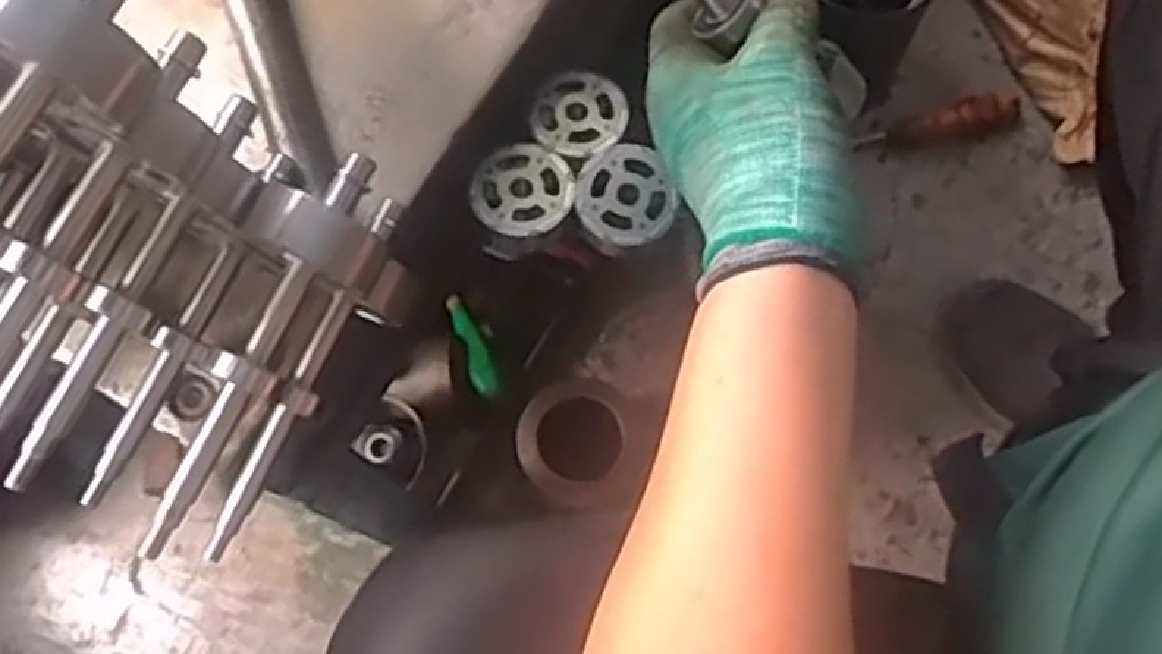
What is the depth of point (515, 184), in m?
0.542
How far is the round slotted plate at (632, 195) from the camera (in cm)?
54.1
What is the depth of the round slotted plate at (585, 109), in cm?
56.6
